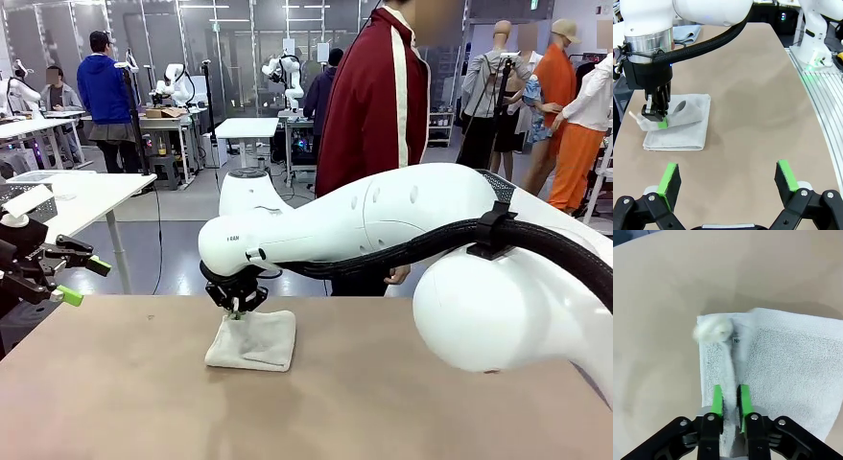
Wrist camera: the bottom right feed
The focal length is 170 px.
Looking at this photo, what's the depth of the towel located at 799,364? Somewhere near 15.8 cm.
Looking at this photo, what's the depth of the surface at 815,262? Somewhere near 15.9 cm.
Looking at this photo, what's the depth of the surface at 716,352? Somewhere near 18.3 cm.
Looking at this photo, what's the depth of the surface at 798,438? Somewhere near 8.3 cm.
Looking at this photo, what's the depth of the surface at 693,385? Somewhere near 22.3 cm.
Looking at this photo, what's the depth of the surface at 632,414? Somewhere near 26.5 cm.
